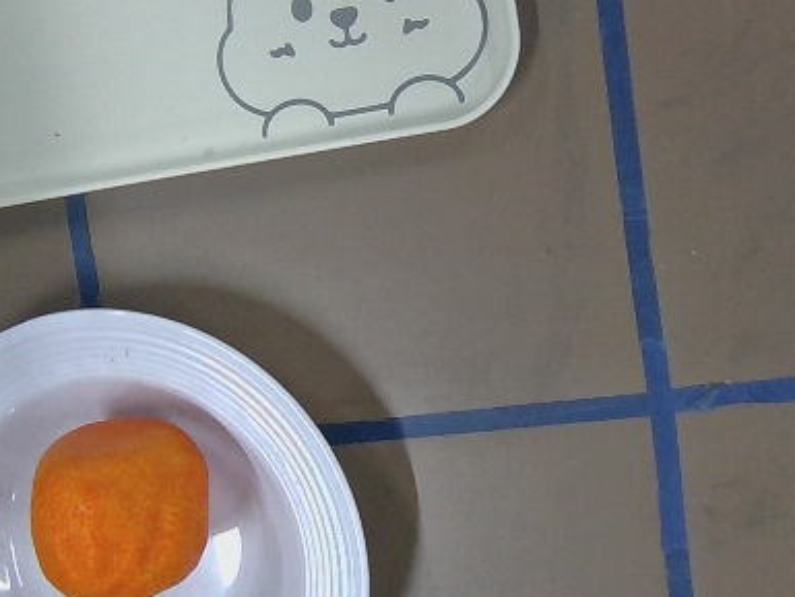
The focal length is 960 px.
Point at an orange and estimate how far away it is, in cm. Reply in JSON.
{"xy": [122, 482], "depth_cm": 37.7}
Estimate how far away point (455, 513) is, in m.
0.421
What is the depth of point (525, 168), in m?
0.397
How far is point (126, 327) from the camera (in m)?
0.404
